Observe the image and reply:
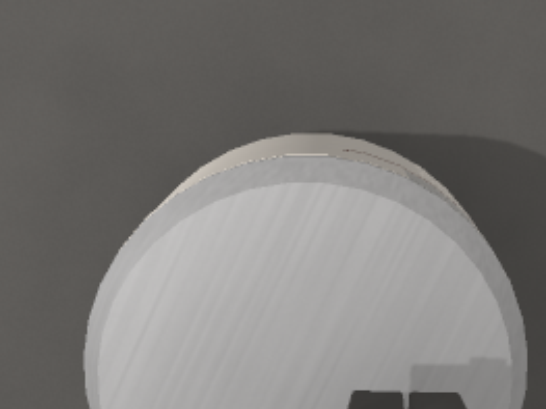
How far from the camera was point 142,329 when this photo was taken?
12.9 centimetres

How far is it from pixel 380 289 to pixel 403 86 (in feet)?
0.16

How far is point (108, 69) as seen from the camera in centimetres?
15.2

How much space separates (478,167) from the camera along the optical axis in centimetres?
15.0

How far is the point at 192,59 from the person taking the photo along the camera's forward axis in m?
0.15

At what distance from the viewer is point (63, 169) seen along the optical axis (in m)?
0.16

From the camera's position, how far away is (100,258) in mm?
164

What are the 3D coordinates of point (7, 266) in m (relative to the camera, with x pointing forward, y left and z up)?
(0.167, 0.061, -0.014)

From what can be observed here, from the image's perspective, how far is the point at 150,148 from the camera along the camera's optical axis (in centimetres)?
15.6

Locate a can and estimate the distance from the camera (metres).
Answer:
(293,312), 0.125 metres

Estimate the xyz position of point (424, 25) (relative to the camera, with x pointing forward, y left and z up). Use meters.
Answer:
(0.143, -0.034, 0.040)

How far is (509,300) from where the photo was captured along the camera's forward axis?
0.406 feet
